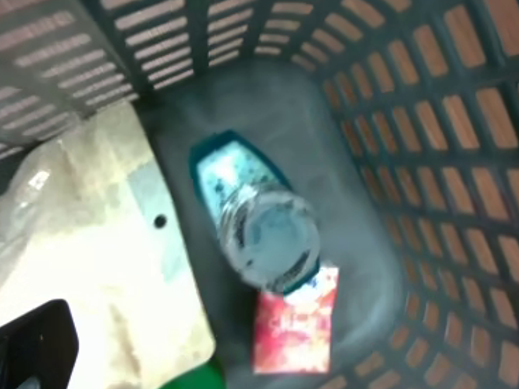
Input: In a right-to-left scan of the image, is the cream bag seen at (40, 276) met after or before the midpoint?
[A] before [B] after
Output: B
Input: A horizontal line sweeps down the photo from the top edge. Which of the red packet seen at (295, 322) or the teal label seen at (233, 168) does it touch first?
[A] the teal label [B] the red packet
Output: A
